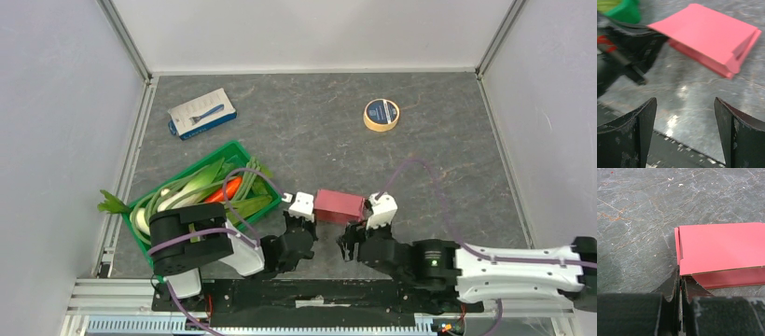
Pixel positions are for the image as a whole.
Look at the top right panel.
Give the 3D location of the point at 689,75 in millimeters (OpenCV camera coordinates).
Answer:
(15, -15, 252)

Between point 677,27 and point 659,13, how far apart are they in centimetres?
12.7

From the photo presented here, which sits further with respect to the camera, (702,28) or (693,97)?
(693,97)

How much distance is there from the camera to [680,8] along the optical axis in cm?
27.5

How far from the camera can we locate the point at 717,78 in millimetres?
235

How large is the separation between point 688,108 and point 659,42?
0.123 m

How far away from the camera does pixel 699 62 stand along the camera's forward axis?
0.240 m

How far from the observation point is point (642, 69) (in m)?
0.195

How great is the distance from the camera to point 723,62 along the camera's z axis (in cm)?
15.0

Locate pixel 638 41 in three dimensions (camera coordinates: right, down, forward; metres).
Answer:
(-0.056, -0.055, 0.182)

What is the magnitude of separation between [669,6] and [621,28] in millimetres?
160

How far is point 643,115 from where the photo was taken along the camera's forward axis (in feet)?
0.351

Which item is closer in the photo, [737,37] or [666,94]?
[737,37]

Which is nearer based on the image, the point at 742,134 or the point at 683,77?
the point at 742,134

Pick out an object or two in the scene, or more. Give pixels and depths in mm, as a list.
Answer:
- paper box [712,42]: 171 mm

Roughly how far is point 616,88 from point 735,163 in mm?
280

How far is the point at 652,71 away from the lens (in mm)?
277

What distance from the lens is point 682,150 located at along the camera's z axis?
0.783 feet
